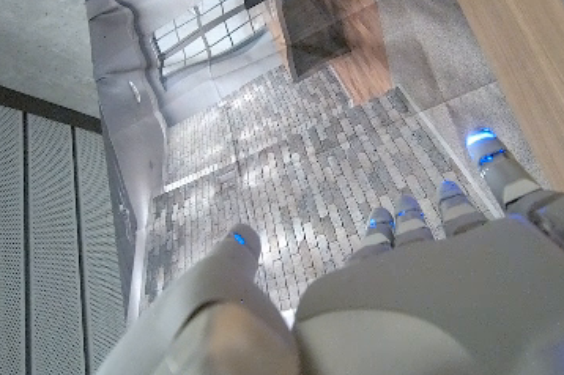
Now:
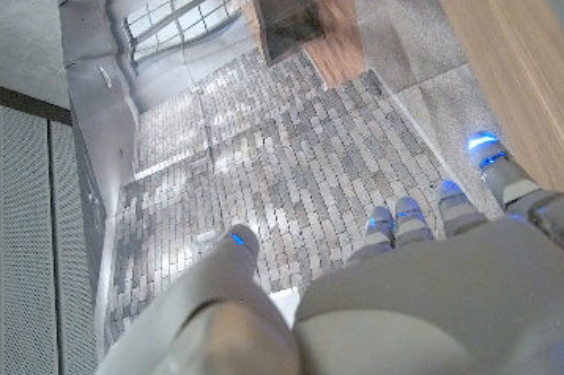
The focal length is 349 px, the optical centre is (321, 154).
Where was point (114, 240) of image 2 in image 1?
[145, 250]
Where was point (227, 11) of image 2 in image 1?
[253, 27]
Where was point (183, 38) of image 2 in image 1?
[210, 54]
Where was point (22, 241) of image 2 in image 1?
[51, 245]
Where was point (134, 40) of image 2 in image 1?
[162, 55]
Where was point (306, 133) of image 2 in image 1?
[332, 149]
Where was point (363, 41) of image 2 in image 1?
[389, 58]
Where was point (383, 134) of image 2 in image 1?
[410, 151]
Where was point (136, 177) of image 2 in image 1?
[165, 189]
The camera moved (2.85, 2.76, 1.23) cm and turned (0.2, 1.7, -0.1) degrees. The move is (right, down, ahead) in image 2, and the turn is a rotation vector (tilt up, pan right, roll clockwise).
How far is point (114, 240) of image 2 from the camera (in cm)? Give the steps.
In image 1: (145, 250)
Lens distortion: small, but non-square pixels can throw off triangulation
Depth by eye ≈ 72.1 cm
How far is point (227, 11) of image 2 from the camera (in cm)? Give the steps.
In image 1: (253, 27)
Lens distortion: small, but non-square pixels can throw off triangulation
Depth by eye ≈ 72.0 cm
